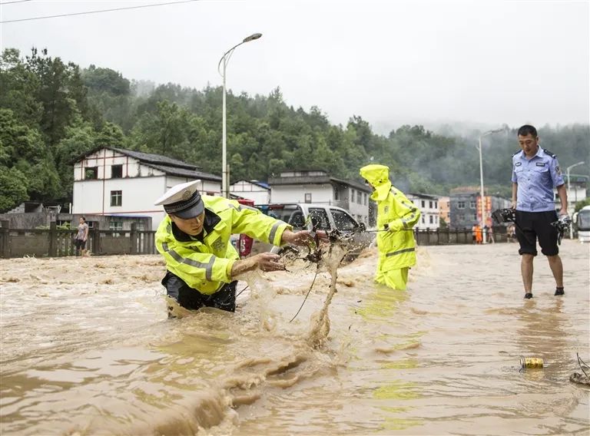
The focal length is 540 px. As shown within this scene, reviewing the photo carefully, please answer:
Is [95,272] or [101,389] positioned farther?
[95,272]

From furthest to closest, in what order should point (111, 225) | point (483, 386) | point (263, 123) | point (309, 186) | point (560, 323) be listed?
1. point (263, 123)
2. point (309, 186)
3. point (111, 225)
4. point (560, 323)
5. point (483, 386)

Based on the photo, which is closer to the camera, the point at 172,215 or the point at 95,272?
the point at 172,215

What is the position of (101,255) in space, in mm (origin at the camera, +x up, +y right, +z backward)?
(-1340, -6950, -19438)

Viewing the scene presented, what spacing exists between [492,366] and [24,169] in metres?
40.2

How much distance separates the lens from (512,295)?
23.2 ft

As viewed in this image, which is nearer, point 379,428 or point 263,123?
point 379,428

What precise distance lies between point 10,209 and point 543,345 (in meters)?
39.1

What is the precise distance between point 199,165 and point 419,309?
61.5 metres

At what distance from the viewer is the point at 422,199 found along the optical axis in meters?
75.1

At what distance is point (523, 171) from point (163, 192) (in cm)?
3425

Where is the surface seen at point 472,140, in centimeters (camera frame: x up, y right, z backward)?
(667, 1538, -4672)

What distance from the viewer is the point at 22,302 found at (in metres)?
7.01

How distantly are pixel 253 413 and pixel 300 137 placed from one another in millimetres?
77537

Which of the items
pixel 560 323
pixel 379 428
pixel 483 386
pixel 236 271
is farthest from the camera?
pixel 560 323

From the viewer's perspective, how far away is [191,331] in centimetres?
367

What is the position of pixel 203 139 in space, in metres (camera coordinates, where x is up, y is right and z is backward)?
(10.64, -12.40, -73.00)

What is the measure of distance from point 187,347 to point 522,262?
180 inches

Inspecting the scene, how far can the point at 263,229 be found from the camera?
4.04 m

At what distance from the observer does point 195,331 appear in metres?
3.67

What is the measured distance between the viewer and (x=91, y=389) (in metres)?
2.32

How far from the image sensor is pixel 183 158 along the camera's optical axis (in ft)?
209

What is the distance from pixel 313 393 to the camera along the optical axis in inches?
108
